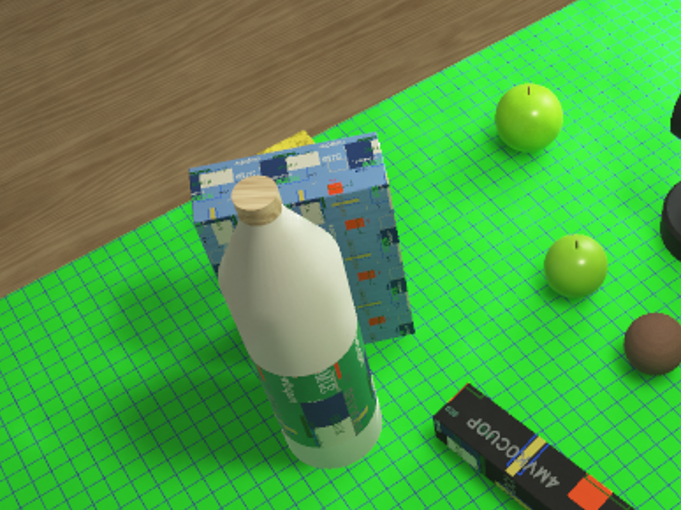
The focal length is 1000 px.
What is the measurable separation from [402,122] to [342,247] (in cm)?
33.2

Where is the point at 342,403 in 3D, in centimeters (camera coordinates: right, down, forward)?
(0.1, 11.9, 79.6)

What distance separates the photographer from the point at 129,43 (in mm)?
2267

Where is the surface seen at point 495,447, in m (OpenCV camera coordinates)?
(0.128, 0.161, 0.815)

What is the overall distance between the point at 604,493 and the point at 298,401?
25.6 centimetres

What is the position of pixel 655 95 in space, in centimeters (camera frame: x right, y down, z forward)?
(35.2, -18.0, 109.5)

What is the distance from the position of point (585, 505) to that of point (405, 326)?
9.84 inches

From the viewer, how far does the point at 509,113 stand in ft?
3.38

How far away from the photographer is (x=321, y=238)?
704 millimetres

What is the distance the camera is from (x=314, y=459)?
862 mm

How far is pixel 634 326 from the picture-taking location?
0.86 m

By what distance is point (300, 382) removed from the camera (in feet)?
2.49

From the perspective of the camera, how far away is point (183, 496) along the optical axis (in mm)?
878

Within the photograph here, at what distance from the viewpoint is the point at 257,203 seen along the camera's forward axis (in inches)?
25.70

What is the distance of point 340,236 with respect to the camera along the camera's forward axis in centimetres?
82.3
